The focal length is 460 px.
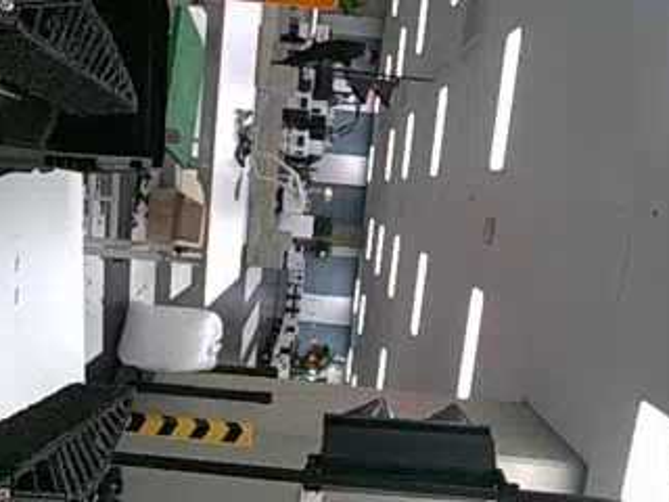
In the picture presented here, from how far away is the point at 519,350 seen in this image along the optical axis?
357.3 centimetres

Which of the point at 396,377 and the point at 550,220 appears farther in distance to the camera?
the point at 396,377

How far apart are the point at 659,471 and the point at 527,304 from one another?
5.103ft

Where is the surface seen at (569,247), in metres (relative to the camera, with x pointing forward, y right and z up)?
(3.033, 1.526, 0.021)

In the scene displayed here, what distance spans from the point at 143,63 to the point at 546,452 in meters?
2.99

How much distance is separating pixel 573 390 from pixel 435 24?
6338 mm

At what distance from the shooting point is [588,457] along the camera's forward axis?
2607 mm

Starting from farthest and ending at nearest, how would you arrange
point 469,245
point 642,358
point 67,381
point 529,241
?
point 469,245, point 529,241, point 642,358, point 67,381

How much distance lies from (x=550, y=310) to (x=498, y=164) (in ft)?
5.46

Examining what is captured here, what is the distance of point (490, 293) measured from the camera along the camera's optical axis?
4.25 meters

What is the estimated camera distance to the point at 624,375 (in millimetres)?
2398

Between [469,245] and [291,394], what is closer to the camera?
[291,394]

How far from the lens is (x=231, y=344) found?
6.50 metres

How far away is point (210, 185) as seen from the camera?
53.63 inches

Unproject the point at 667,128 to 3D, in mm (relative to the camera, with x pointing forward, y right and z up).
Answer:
(2288, 1621, 598)

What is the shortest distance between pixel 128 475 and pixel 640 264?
9.907 feet

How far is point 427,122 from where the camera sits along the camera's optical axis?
24.778ft

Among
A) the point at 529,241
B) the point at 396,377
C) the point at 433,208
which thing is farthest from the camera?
the point at 396,377

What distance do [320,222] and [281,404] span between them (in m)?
7.93

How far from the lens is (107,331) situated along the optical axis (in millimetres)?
2350

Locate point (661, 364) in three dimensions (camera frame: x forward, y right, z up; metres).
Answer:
(2.159, 1.498, -0.524)

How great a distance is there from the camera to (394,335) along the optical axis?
8440mm

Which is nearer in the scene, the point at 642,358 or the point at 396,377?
the point at 642,358
